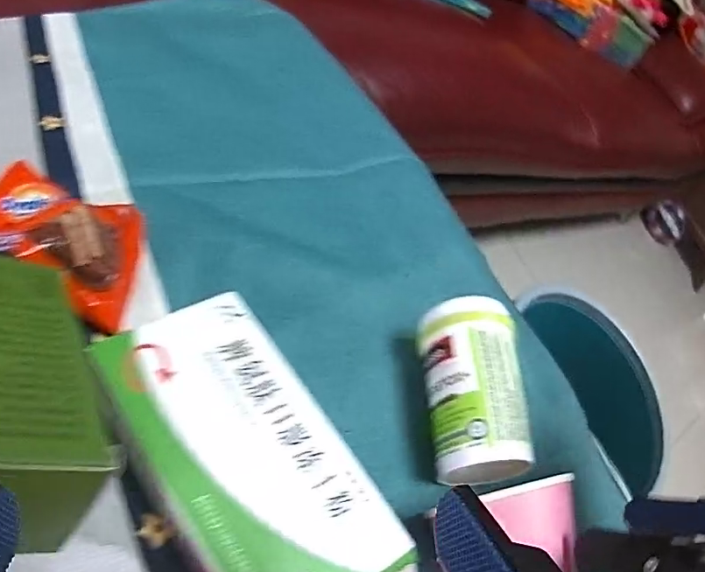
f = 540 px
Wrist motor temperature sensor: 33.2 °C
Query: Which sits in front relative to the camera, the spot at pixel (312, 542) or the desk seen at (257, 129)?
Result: The spot at pixel (312, 542).
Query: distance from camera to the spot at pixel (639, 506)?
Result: 25.3 centimeters.
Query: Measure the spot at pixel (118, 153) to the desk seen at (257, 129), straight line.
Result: 10.5 centimeters.
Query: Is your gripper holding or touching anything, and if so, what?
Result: My gripper doesn't appear to be holding anything, though a pink cup is right by its fingers.
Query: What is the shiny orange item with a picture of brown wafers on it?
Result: It is a packet of chocolate wafer snacks.
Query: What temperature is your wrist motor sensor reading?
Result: My wrist motor temperature sensor reads 33.2 °C.
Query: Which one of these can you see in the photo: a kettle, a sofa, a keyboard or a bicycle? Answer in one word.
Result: Sofa
